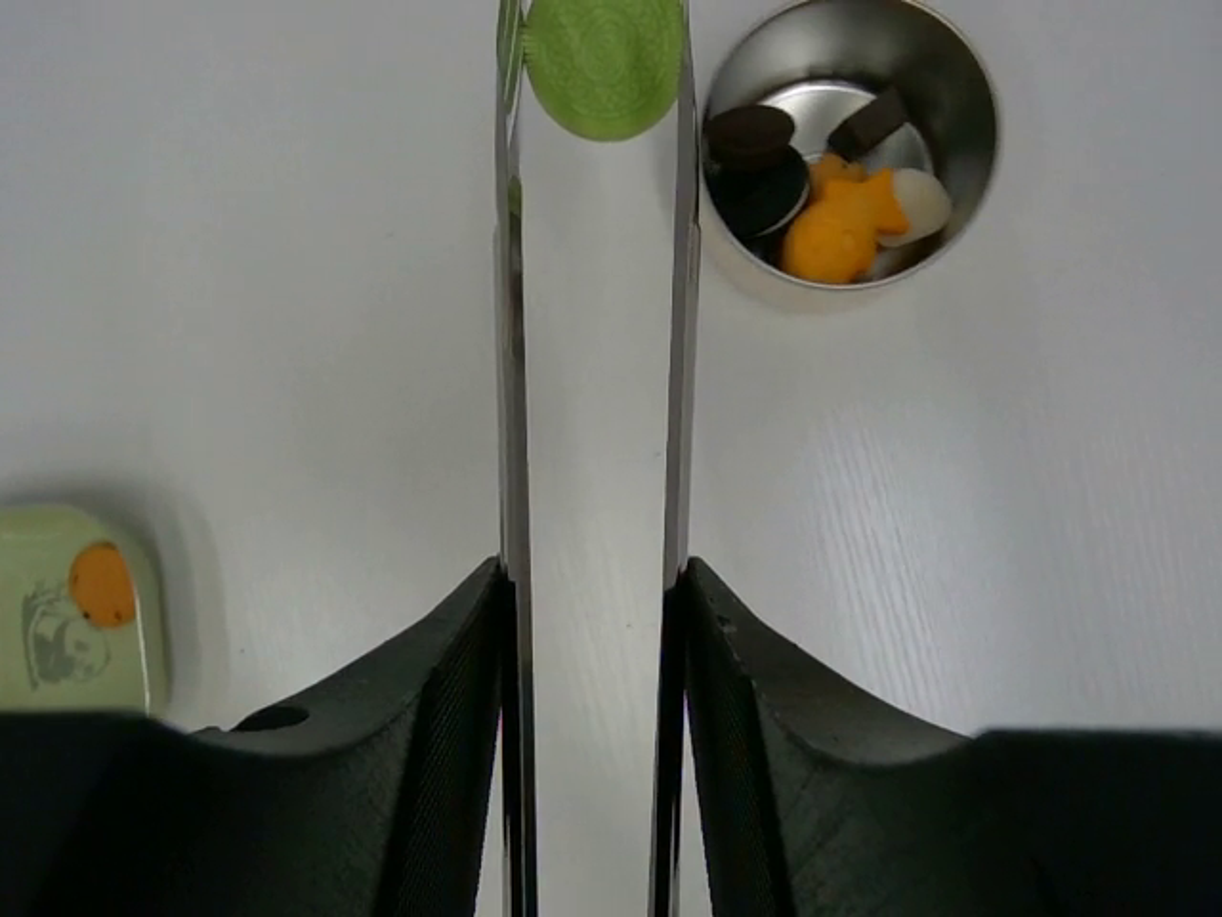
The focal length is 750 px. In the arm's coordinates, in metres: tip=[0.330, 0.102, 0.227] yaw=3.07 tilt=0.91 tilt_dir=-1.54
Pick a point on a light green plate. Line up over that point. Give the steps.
Light green plate: at (62, 663)
Going straight down, the gripper lands at: (654, 520)
Error right in the image: about -0.311 m
Error up in the image: about -0.081 m
Image right, in the arm's axes = (cos(yaw), sin(yaw)) = (cos(3.07), sin(3.07)) = (-0.997, 0.072)
Image up, in the arm's axes = (-sin(yaw), cos(yaw)) = (-0.072, -0.997)
Move = error right * image right + error up * image up = -0.311 * (-0.997, 0.072) + (-0.081) * (-0.072, -0.997) = (0.316, 0.058) m
Goal = tip + move = (0.330, 0.102) + (0.316, 0.058) = (0.646, 0.160) m
Length of the move = sqrt(0.316^2 + 0.058^2) = 0.321 m
Lined up before moving (within 0.02 m)? 0.321 >= 0.02, so no
